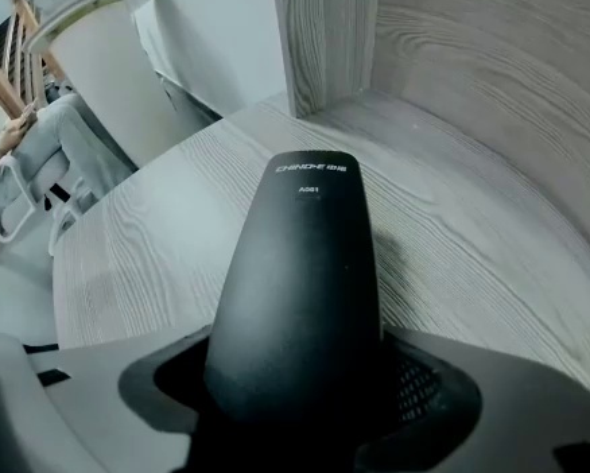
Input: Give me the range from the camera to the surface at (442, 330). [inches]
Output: The camera is 3.9 in from the surface at (442, 330).
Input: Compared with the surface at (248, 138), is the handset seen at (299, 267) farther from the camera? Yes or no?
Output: no
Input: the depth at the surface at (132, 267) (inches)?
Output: 5.4 in, roughly.
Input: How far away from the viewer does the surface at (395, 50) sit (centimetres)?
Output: Somewhere near 16.6 cm.
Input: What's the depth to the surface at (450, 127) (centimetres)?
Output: Maybe 17.7 cm.
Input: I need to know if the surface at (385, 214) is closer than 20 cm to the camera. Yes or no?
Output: yes
